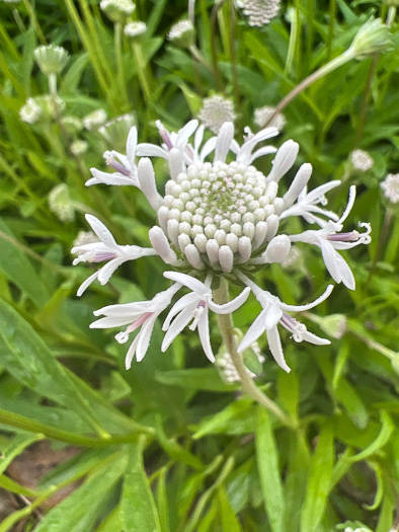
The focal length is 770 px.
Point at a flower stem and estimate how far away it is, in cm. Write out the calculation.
Position in the image: (238, 359)
Opposite edges: (214, 291), (286, 425)
Size in pixels = sqrt((286 - 214)**2 + (425 - 291)**2) = 152 px
Real size ~ 1.9 cm
Distance = focal length * real size / size in pixels = 770 * 1.9 / 152 = 9.6 cm
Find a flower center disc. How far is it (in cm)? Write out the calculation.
Position in the image: (217, 205)
Opposite edges: (163, 217), (275, 193)
Size in pixels = sqrt((275 - 163)**2 + (217 - 193)**2) = 115 px
Real size ~ 1.3 cm
Distance = focal length * real size / size in pixels = 770 * 1.3 / 115 = 8.7 cm
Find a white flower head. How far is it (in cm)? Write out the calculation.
Position in the image: (219, 231)
Opposite edges: (73, 249), (367, 225)
Size in pixels = sqrt((367 - 73)**2 + (249 - 225)**2) = 295 px
Real size ~ 3.3 cm
Distance = focal length * real size / size in pixels = 770 * 3.3 / 295 = 8.6 cm
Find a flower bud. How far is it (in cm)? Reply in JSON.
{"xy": [371, 39], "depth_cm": 10.7}
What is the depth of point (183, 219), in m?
0.085
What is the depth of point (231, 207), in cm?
8.6
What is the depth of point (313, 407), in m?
0.142
